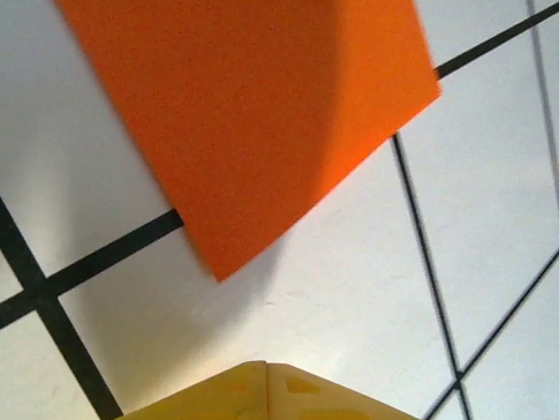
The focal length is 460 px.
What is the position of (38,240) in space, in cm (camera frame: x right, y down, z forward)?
(-4.1, 0.5, 7.4)

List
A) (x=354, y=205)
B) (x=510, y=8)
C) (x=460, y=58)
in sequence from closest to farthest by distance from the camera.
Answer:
(x=354, y=205) < (x=460, y=58) < (x=510, y=8)

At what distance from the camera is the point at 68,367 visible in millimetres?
78

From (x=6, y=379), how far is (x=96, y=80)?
53 millimetres

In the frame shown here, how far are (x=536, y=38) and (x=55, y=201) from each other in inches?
7.60

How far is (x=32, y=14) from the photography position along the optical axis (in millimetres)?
73

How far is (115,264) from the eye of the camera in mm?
83

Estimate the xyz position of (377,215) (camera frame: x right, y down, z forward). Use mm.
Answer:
(27, 2, 130)

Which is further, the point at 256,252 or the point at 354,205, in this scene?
the point at 354,205

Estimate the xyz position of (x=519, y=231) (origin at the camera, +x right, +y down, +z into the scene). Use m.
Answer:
(0.095, 0.009, 0.186)

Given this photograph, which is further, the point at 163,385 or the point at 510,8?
the point at 510,8

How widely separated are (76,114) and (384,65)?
0.086 m

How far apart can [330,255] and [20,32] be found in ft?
0.271

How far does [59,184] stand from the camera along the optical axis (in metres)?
0.076

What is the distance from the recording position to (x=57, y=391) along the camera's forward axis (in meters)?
0.077

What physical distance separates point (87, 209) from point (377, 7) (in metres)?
0.095

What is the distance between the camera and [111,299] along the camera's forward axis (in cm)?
8.3

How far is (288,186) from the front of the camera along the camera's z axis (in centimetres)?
10.9

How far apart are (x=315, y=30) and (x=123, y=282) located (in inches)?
2.93

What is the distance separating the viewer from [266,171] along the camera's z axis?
0.104 m

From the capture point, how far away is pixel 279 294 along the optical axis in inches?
4.25

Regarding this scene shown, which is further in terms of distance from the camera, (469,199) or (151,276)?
(469,199)

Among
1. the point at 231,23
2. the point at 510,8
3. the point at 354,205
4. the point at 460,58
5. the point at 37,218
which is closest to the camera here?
the point at 37,218
